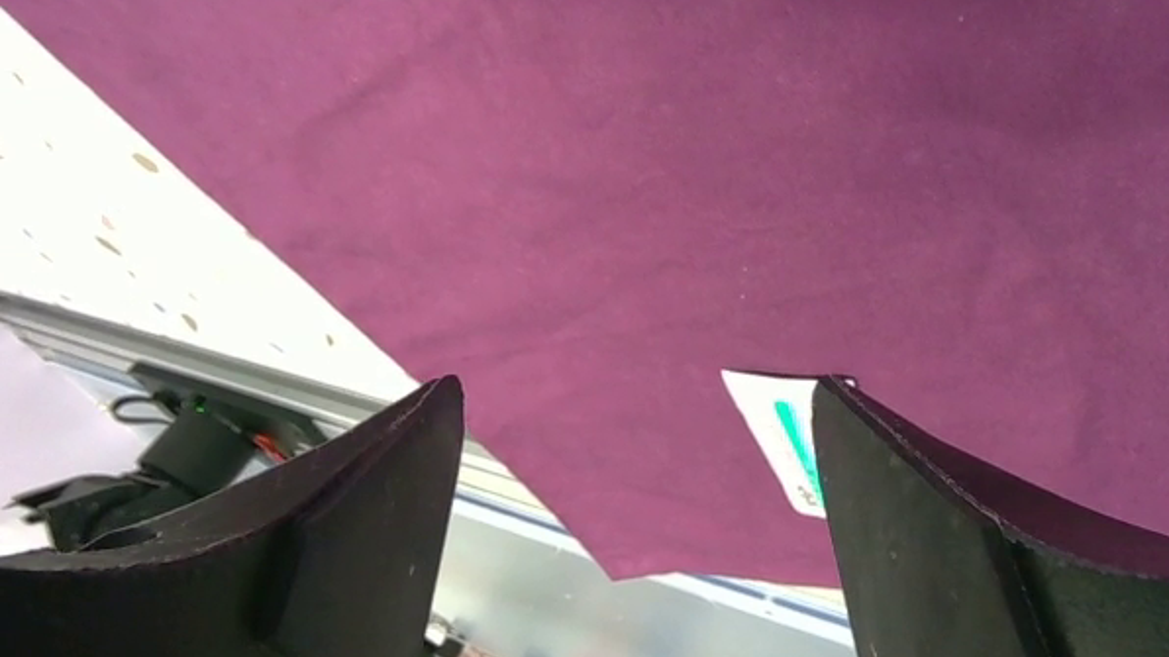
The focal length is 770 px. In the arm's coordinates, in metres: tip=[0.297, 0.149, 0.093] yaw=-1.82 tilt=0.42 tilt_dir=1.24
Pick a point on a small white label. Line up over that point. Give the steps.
Small white label: at (773, 404)
Spot straight below the gripper: (767, 153)
Gap right in the image ≈ 0.016 m
Gap up in the image ≈ -0.110 m
Image right, in the arm's axes = (cos(yaw), sin(yaw)) = (cos(-1.82), sin(-1.82)) = (-0.247, -0.969)
Image up, in the arm's axes = (-sin(yaw), cos(yaw)) = (0.969, -0.247)
Move = gap right × image right + gap up × image up = 0.016 × (-0.247, -0.969) + (-0.110) × (0.969, -0.247) = (-0.111, 0.012) m
Goal = tip + move = (0.297, 0.149) + (-0.111, 0.012) = (0.186, 0.161) m
Distance to move = √((-0.111)² + 0.012²) = 0.112 m
Lined up to begin with (within 0.02 m)? 0.112 ≥ 0.02, so no
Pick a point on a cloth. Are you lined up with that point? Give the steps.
Cloth: at (616, 110)
Spot straight below the gripper: (767, 153)
Gap right in the image ≈ -0.042 m
Gap up in the image ≈ 0.001 m
Image right, in the arm's axes = (cos(yaw), sin(yaw)) = (cos(-1.82), sin(-1.82)) = (-0.247, -0.969)
Image up, in the arm's axes = (-sin(yaw), cos(yaw)) = (0.969, -0.247)
Move = gap right × image right + gap up × image up = -0.042 × (-0.247, -0.969) + 0.001 × (0.969, -0.247) = (0.011, 0.040) m
Goal = tip + move = (0.297, 0.149) + (0.011, 0.040) = (0.308, 0.189) m
Distance to move = √(0.011² + 0.040²) = 0.041 m
Lined up (within 0.02 m)? 0.041 ≥ 0.02, so no
